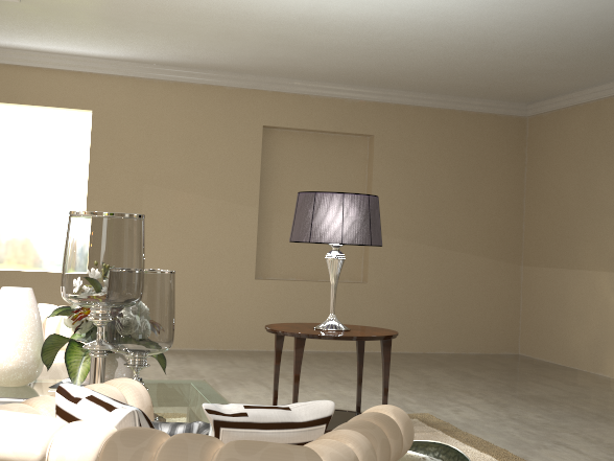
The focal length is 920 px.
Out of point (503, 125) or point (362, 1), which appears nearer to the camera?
point (362, 1)

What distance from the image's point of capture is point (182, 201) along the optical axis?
7836 millimetres

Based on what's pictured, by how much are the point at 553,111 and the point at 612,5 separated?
10.3ft

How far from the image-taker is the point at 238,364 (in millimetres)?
7070

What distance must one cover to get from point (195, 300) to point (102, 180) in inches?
49.9

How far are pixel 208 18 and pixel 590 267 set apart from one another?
12.4ft

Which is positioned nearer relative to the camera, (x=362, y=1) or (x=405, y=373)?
(x=362, y=1)

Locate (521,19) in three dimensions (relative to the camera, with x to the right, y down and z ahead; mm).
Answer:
(1313, -1290, 5579)

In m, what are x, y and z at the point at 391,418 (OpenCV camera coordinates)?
(0.19, 0.43, 2.12)

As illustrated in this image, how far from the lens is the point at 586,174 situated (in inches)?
304

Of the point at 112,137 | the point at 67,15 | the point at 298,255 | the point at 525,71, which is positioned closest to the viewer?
the point at 67,15

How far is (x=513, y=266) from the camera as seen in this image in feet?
28.5

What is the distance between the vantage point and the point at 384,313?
833 centimetres

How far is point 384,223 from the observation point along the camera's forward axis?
8.33m

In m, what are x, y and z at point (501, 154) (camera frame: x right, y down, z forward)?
(1.84, -0.72, 8.65)

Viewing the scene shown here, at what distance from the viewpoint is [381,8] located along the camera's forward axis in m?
5.53

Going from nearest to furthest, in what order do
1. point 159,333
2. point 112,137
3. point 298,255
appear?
point 159,333 < point 112,137 < point 298,255

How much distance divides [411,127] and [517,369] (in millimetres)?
2372

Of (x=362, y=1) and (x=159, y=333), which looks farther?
(x=362, y=1)

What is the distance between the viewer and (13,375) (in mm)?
3648

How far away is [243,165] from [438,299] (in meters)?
2.17

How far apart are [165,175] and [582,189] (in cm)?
352

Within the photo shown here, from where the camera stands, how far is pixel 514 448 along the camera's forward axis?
14.6ft
